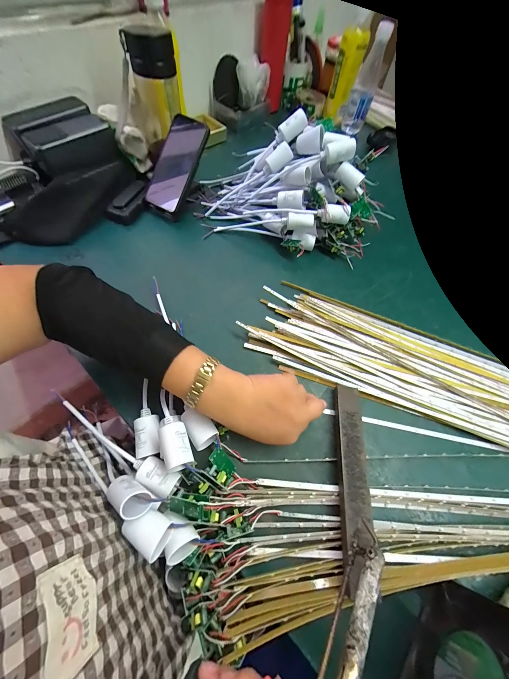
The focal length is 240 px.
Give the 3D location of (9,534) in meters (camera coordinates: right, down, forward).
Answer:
(-0.156, 0.124, 0.155)

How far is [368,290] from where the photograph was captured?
42.9cm

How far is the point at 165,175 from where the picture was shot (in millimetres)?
486

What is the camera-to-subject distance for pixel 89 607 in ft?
0.562

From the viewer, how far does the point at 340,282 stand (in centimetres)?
43.1

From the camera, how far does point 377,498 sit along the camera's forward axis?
10.97 inches

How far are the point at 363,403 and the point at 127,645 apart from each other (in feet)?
1.066

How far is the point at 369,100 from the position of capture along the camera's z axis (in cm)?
63.1

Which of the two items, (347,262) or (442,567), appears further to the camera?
(347,262)

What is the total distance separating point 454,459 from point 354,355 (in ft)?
0.578

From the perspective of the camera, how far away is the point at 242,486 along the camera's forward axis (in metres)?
0.275

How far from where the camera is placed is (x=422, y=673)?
0.214m

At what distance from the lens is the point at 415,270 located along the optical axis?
0.467m

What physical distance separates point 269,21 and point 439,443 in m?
0.871

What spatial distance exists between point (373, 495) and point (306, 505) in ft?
0.257

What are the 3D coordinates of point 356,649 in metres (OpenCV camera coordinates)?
(0.064, 0.196, 0.154)

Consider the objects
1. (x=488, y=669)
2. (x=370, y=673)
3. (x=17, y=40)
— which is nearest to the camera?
(x=488, y=669)

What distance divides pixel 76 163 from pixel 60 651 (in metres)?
0.600

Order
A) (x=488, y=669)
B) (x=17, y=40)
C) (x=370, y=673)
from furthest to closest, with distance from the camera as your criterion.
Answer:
(x=17, y=40) → (x=370, y=673) → (x=488, y=669)

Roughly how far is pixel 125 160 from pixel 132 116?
7.1 centimetres

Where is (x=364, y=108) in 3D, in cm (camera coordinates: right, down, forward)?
(28.8, -60.6, 64.2)

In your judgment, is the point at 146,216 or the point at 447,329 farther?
the point at 146,216

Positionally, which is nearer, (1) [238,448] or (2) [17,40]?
(1) [238,448]
